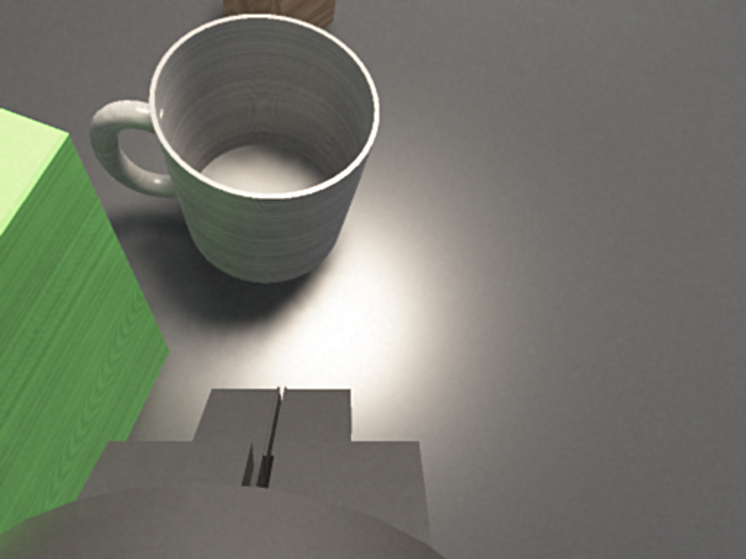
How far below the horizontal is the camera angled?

65°

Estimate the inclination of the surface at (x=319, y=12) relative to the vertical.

0°

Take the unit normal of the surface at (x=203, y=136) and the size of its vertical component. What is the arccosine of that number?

87°

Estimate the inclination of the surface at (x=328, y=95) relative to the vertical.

3°

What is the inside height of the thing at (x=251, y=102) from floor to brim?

7.7 cm

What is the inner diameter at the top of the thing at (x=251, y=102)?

7.7 cm

